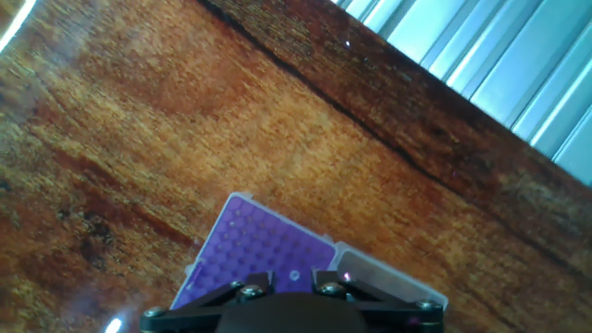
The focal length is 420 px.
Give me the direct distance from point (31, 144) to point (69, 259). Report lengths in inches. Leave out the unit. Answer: 3.8
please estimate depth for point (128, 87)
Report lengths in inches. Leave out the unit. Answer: 13.0
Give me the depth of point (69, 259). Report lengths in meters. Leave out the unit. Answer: 0.329
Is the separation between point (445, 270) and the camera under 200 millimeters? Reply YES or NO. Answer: NO.
